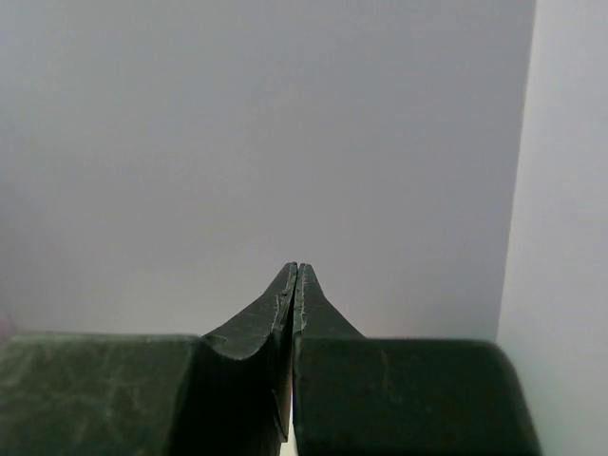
- estimated 3D distance, the surface at column 342, row 221 to the surface at column 217, row 108: 30 cm.
- estimated 3D distance, the surface at column 370, row 74 to the surface at column 393, row 284: 41 cm.
- estimated 3D distance, the surface at column 217, row 272 to the surface at column 540, row 221: 62 cm.
- the surface at column 216, row 166 distance from lens: 70 cm.
